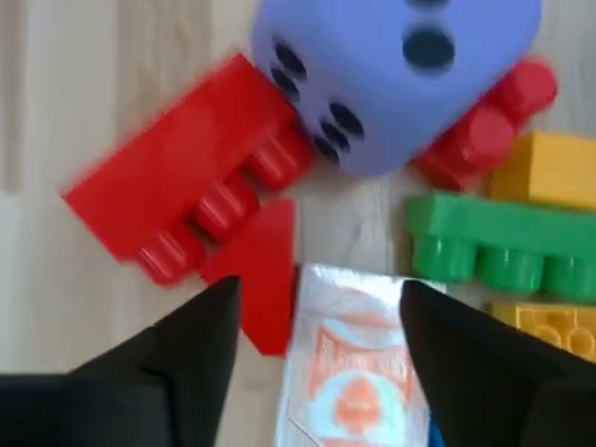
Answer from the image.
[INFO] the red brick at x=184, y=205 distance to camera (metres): 0.162
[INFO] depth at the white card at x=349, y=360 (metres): 0.176
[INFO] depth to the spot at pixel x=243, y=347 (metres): 0.187
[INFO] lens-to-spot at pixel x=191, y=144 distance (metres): 0.165
